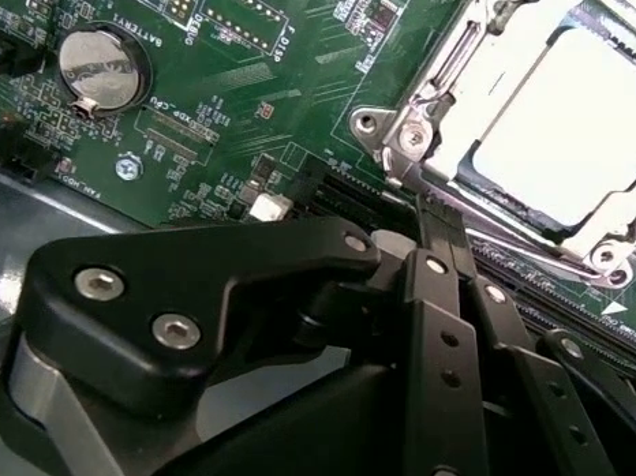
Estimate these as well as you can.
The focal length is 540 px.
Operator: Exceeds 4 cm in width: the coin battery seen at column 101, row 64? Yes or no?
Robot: no
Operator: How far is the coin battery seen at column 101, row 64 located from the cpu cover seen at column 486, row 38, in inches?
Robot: Close to 3.8 in.
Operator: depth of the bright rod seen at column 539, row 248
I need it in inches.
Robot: The depth is 6.5 in.
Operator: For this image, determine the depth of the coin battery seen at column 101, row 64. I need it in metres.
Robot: Roughly 0.136 m.
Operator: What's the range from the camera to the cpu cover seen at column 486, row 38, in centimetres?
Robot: It's roughly 13.2 cm from the lens.
